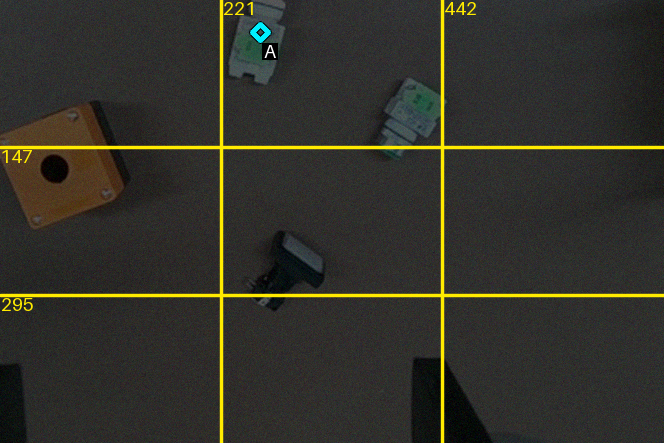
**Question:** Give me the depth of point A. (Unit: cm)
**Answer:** 52.1 centimetres

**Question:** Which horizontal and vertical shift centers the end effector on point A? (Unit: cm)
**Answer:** Right 0.7 centimetres; up 10.5 centimetres

